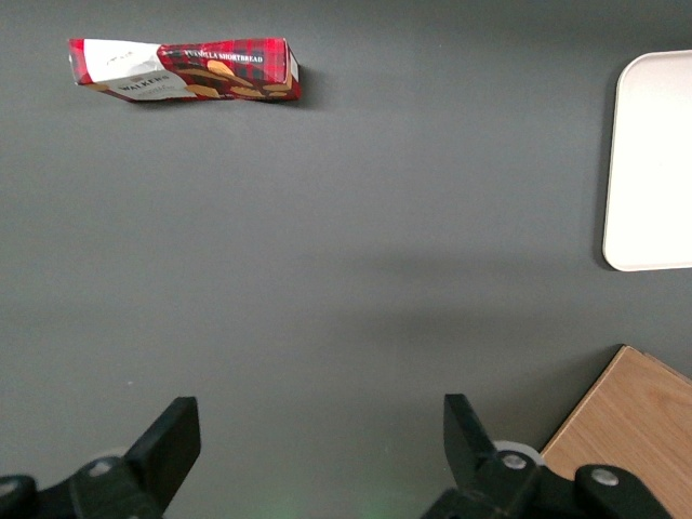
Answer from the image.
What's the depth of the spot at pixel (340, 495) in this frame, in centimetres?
65 centimetres.

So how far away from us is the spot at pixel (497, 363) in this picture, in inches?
23 inches.

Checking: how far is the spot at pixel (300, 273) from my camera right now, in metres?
0.56 metres.

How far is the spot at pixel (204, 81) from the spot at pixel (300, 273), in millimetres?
254 millimetres.

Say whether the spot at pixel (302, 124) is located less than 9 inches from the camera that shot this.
No.

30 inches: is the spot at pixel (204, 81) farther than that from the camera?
No.

